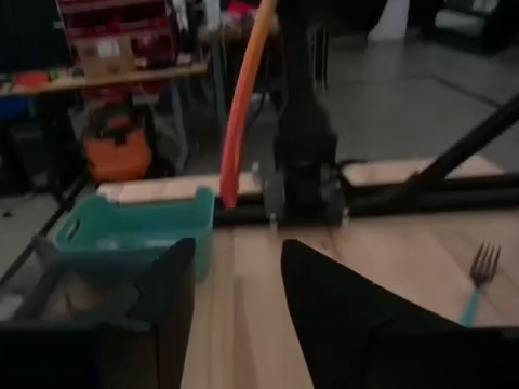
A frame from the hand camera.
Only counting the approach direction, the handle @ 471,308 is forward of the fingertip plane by 21 cm.
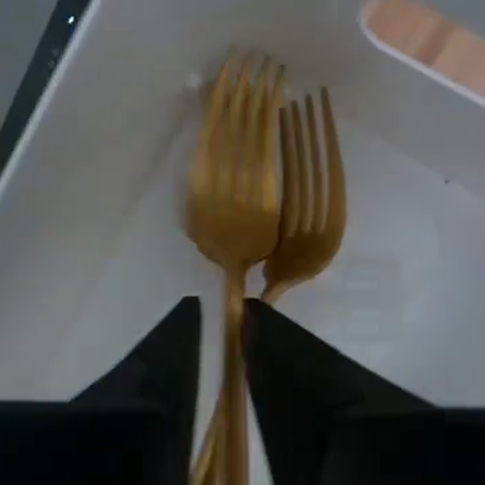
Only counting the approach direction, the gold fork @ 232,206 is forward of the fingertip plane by 2 cm.
